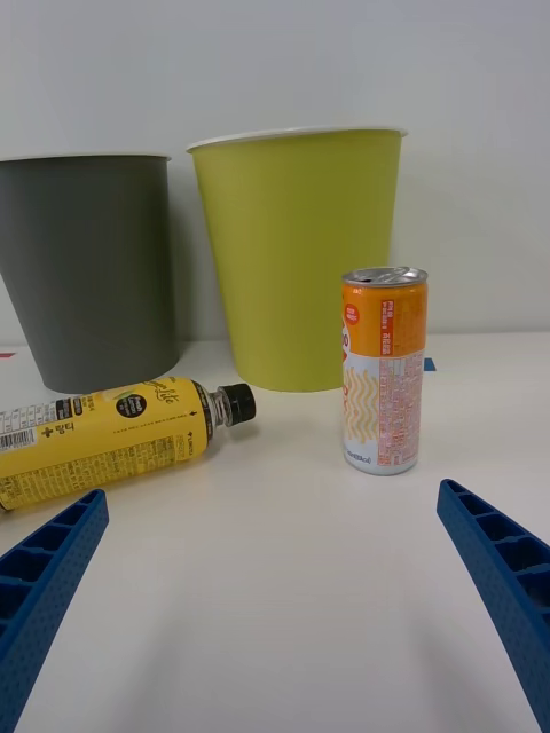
<question>At what distance from the camera does the yellow black-capped bottle @ column 109, row 441 appear?
[1] 29.5 centimeters
[2] 14.4 centimeters</question>
<answer>[1]</answer>
<question>Quick one: the point at column 187, row 501 nearer the lens than the light green bin @ column 300, row 252?
[1] No
[2] Yes</question>
<answer>[2]</answer>
<question>Need the closer of the point at column 462, row 674 and the gray bin @ column 89, row 269 to the camera.
[1] the gray bin @ column 89, row 269
[2] the point at column 462, row 674</question>
<answer>[2]</answer>
<question>Depth reading at the point at column 321, row 696?
[1] 28.4 centimeters
[2] 17.8 centimeters</question>
<answer>[2]</answer>
